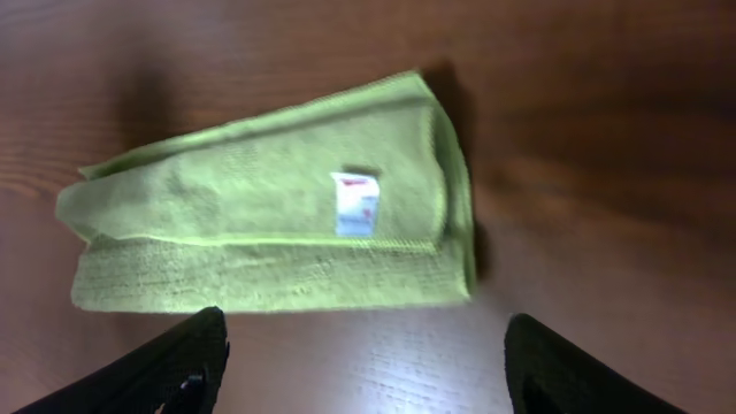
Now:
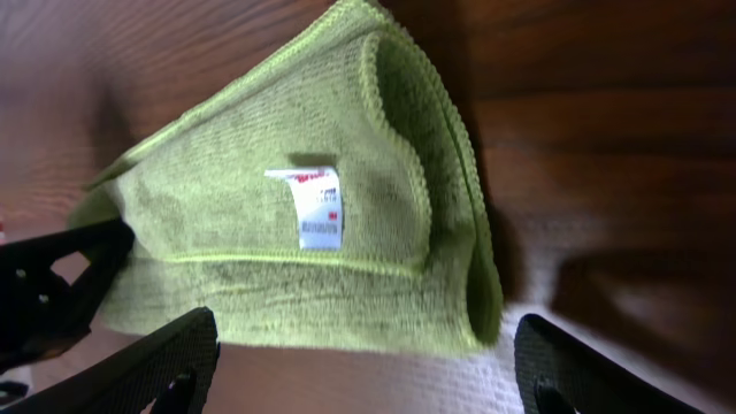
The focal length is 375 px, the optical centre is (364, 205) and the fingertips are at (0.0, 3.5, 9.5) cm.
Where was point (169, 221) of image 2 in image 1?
[202, 209]
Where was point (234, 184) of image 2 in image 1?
[280, 184]
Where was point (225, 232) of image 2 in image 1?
[262, 221]
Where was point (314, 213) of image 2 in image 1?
[351, 210]
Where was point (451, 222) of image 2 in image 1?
[455, 224]
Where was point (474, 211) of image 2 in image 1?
[466, 221]
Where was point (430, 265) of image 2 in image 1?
[442, 247]
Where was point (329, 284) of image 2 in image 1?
[359, 256]
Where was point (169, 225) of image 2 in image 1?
[201, 213]
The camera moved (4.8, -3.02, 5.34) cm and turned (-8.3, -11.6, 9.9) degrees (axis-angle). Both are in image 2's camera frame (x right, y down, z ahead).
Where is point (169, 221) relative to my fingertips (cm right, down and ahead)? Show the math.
In image 1: (202, 209)
Lens distortion: small
Without the rotation = (202, 209) rotated by (8.3, 11.6, -9.9) degrees = (284, 176)
Shift in x = 284 - 169 = 115 px
Pixels from centre = 284 - 364 = -80 px
Depth = (focal length * move right - pixels from centre * move ahead) / shift = (375 * 4.8 - (-80) * 5.34) / 115 = (1800 - (-427.2)) / 115 = 2227.2 / 115 = 19.4 cm
Right of the camera = (x - centre x) * depth / focal length = (169 - 364) * 19.4 / 375 = -10.1 cm
Down from the camera = (y - centre y) * depth / focal length = (221 - 205) * 19.4 / 375 = 0.8 cm
Offset = (right, down, depth) - fingertips = (-10.1, 0.8, 19.4) - (0.0, 3.5, 9.5) = (-10.1, -2.7, 9.9) cm
Is that point where the fingertips would close? no
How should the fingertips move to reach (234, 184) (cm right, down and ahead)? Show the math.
In image 1: (280, 184)
Lens distortion: small
Without the rotation = (280, 184) rotated by (8.3, 11.6, -9.9) degrees = (349, 138)
Shift in x = 349 - 234 = 115 px
Pixels from centre = 349 - 364 = -15 px
Depth = (focal length * move right - pixels from centre * move ahead) / shift = (375 * 4.8 - (-15) * 5.34) / 115 = (1800 - (-80.1)) / 115 = 1880.1 / 115 = 16.3 cm
Right of the camera = (x - centre x) * depth / focal length = (234 - 364) * 16.3 / 375 = -5.7 cm
Down from the camera = (y - centre y) * depth / focal length = (184 - 205) * 16.3 / 375 = -0.9 cm
Offset = (right, down, depth) - fingertips = (-5.7, -0.9, 16.3) - (0.0, 3.5, 9.5) = (-5.7, -4.4, 6.8) cm
Is that point where the fingertips would close? no
